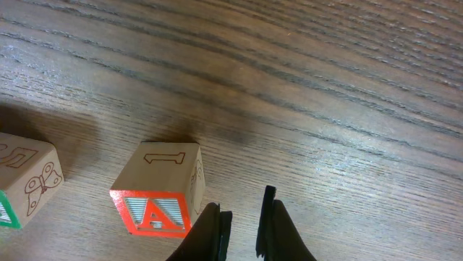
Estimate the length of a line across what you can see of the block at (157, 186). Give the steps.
Real size ≈ 4.0 cm
Opposite edges: (156, 236), (158, 143)
Size in pixels = √((158 − 156)² + (236 − 143)²) = 93 px
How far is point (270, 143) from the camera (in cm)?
10.8
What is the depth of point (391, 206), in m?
0.125
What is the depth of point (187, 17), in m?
0.081
